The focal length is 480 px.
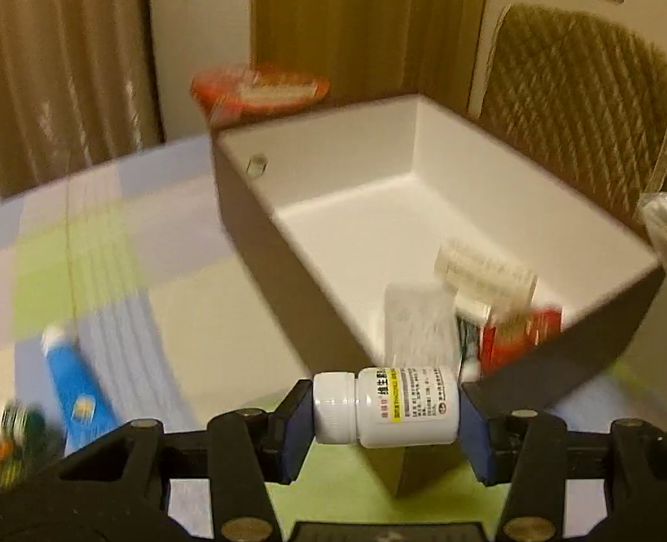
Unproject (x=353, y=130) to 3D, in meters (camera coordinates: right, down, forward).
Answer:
(0.020, -0.148, 0.496)

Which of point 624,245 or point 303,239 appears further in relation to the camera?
point 303,239

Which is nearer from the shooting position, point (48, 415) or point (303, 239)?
point (48, 415)

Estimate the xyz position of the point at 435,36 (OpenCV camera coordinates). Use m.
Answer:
(0.184, -0.448, 0.830)

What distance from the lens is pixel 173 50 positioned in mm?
1071

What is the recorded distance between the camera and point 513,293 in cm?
36.1

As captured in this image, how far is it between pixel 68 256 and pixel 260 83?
0.309 metres

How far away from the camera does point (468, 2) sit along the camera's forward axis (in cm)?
81.5

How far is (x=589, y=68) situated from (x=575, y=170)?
17.6cm

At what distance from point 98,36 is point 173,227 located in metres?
1.049

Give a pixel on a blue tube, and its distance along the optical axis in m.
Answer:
[76, 386], 0.320 m

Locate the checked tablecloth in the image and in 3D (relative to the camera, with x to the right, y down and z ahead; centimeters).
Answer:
(43,263), at (-31.2, -0.8, 45.1)

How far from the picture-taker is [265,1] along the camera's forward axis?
62.6 centimetres

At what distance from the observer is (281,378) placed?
35.3 cm

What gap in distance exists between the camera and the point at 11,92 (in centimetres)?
112.2

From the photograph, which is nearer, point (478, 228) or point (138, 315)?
point (138, 315)

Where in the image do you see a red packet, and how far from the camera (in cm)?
[260, 89], 55.8 cm

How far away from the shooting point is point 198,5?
82.0 cm

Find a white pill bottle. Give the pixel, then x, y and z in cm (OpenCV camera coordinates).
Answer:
[386,406], at (1.4, 3.8, 13.1)

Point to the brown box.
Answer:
(283,276)

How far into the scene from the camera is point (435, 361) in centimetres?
33.5

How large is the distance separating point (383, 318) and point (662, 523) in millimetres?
311
